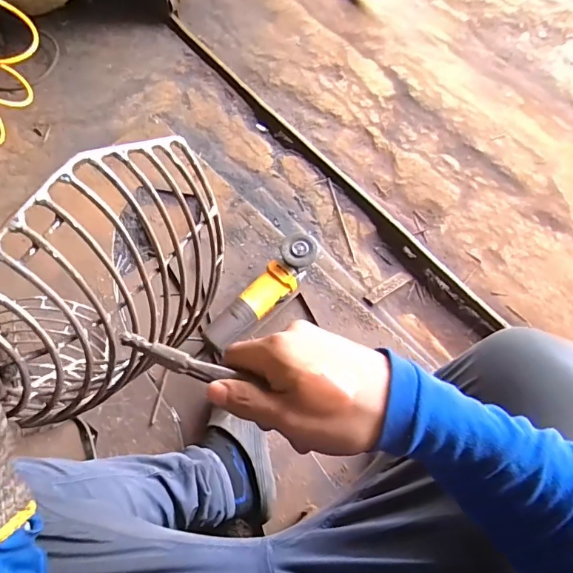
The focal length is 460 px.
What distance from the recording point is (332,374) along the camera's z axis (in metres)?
0.273

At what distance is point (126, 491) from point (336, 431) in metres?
0.408

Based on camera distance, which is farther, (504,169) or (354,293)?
(504,169)

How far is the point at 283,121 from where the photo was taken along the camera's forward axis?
3.694ft

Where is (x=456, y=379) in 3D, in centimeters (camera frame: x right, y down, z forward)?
(15.7, 8.8, 44.3)

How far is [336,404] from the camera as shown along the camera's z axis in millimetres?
266

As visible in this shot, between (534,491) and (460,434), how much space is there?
58mm

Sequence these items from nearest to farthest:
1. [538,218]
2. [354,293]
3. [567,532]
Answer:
[567,532] < [354,293] < [538,218]

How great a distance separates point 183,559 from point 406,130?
1.045m

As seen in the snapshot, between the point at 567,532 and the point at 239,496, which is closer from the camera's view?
the point at 567,532

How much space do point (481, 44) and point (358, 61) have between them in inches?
17.79

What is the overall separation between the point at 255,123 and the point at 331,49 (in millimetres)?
319

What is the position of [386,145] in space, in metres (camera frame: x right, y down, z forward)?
(0.231, -0.328, 1.131)

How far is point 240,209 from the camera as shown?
97.0cm

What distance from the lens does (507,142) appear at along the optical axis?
1.202m

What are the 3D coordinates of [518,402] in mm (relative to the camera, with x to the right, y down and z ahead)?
(204, 104, 423)

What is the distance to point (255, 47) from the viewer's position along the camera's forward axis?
4.026 ft

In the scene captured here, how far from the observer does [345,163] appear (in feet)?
3.653

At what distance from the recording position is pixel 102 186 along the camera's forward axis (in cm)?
95.5

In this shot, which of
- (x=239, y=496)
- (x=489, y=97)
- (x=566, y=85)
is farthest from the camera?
(x=566, y=85)

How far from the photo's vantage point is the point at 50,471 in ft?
1.649

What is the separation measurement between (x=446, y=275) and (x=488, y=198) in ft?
0.819

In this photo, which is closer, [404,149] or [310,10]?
[404,149]
